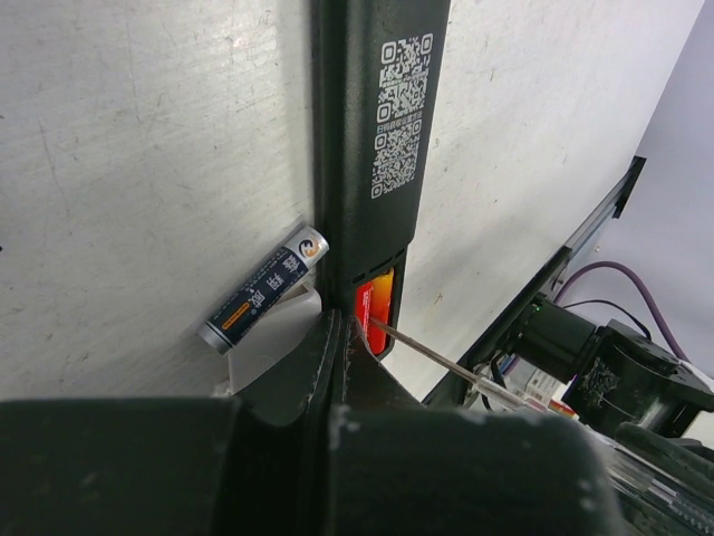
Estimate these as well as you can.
closer to viewer pixel [347, 354] vs pixel [497, 160]:
pixel [347, 354]
pixel [227, 64] distance to camera:
8.7 cm
Euclidean distance pixel [678, 328] to pixel [227, 64]:
76.9 cm
pixel [661, 479] depth:
11.9 cm
pixel [678, 328] depth from viewpoint:
64.8 cm
farther from camera (pixel [634, 508] vs pixel [222, 46]):
pixel [634, 508]
